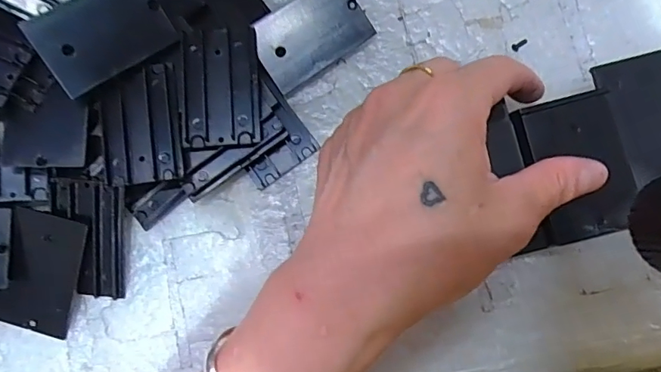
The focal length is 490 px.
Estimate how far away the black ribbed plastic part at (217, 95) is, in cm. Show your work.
Edges: (218, 28), (223, 146)
True size ≈ 5.4 cm
Size in the image = √((223 − 218)² + (146 − 28)²) = 118 px
Depth = focal length × true size ÷ size in the image = 490 × 5.4 ÷ 118 = 22.4 cm
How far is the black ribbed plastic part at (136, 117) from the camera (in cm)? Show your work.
Edges: (137, 68), (153, 182)
True size ≈ 5.2 cm
Size in the image = √((153 − 137)² + (182 − 68)²) = 115 px
Depth = focal length × true size ÷ size in the image = 490 × 5.2 ÷ 115 = 22.2 cm
